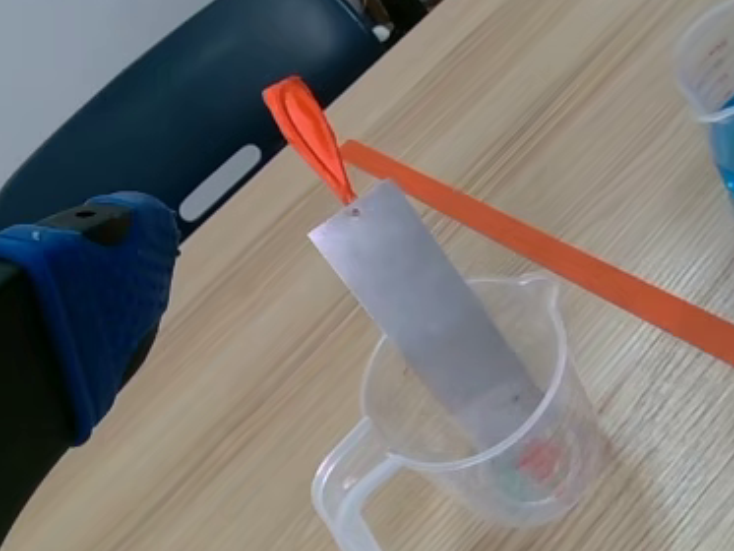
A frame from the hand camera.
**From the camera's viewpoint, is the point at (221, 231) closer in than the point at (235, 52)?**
yes

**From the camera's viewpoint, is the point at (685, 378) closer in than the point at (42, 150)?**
yes

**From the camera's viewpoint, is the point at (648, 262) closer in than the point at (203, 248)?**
yes

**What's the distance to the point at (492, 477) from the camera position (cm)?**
about 30.0 cm

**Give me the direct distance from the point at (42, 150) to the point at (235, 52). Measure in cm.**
about 21.2 cm

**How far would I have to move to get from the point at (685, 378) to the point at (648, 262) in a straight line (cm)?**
about 7.7 cm

